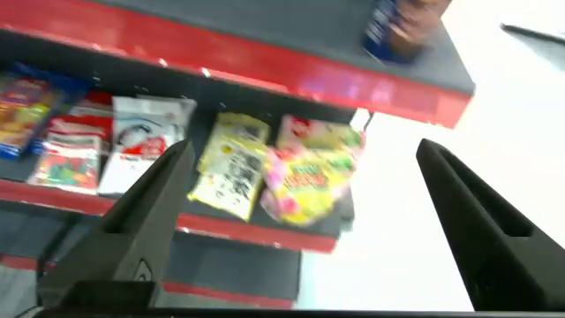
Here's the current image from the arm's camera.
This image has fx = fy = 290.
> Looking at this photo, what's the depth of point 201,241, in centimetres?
93.9 cm
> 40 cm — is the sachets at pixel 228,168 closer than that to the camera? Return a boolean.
False
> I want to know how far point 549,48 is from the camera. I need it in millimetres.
2489 mm
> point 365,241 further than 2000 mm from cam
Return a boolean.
False
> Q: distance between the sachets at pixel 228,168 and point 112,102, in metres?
0.345 m
